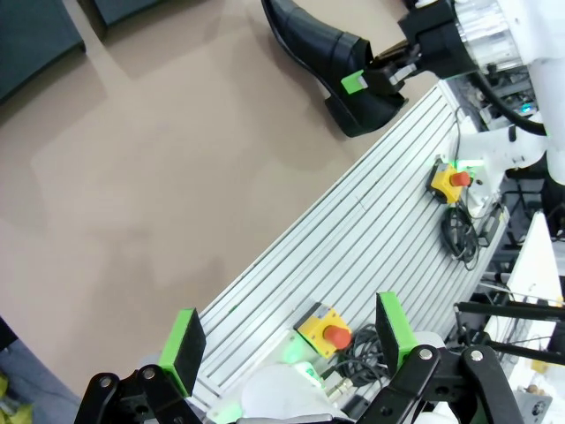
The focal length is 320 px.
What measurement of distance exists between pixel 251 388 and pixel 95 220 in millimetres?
402

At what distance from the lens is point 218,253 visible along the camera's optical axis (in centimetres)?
41.1

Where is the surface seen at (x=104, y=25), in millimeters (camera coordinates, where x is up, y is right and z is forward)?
(232, -216, 296)

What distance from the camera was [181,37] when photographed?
15.40 inches

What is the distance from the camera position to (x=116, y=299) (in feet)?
1.156

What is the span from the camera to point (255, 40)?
1.446ft

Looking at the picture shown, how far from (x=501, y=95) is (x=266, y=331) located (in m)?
2.689

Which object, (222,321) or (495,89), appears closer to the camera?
(222,321)

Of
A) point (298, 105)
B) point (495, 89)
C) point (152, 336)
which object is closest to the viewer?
point (152, 336)

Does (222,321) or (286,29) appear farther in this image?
(222,321)

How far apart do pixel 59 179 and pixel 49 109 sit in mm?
94

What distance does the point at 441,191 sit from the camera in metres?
0.759

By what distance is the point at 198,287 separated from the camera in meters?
0.398

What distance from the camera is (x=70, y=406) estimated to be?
934 mm

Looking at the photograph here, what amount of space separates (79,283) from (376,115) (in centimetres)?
44.9

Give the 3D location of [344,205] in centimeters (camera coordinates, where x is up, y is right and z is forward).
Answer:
(2.5, 12.8, 66.4)

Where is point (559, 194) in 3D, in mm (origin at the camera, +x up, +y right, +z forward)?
(178, 2159, 1849)

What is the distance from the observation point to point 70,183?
0.331m

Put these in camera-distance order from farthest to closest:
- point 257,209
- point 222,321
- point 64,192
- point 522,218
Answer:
point 522,218 → point 222,321 → point 257,209 → point 64,192

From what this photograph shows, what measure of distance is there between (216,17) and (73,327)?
476 mm

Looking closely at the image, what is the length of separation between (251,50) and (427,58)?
26.9cm

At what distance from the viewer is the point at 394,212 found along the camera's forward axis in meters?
0.724

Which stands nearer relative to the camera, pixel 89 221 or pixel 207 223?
pixel 89 221
